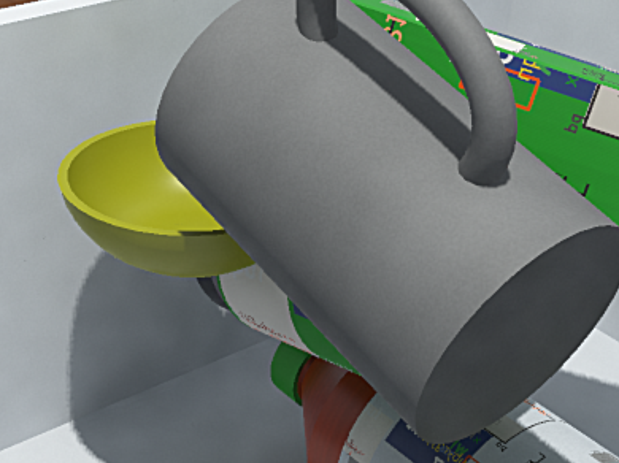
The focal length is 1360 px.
which one closer to camera, the surface at 7,83 or the surface at 438,278?
the surface at 438,278
Depth to the mug at 391,189, please. Answer in mm. Write numbers in words.
three hundred ten millimetres
Is the distance from the camera to the surface at 73,118 smaller than the distance from the camera to the surface at 145,405?
yep
Range to the surface at 570,283 in mm? Write numbers in words.
three hundred eighteen millimetres
Depth estimate for the surface at 537,59, please. Answer in mm. Write numbers in words.
three hundred eighty-nine millimetres
does the camera sit more than 600 millimetres from the surface at 564,459
nope
